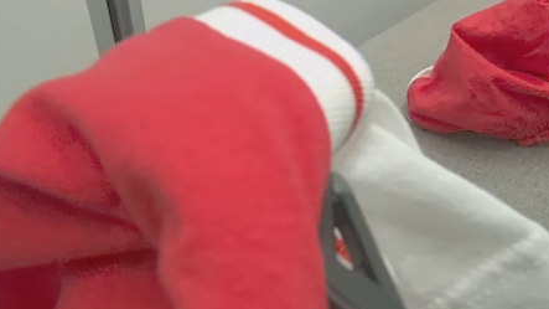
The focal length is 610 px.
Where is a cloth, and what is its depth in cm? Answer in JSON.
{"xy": [526, 73], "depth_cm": 46.3}
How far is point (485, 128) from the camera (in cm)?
47.2
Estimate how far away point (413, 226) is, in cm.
11.9
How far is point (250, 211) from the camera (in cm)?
7.7
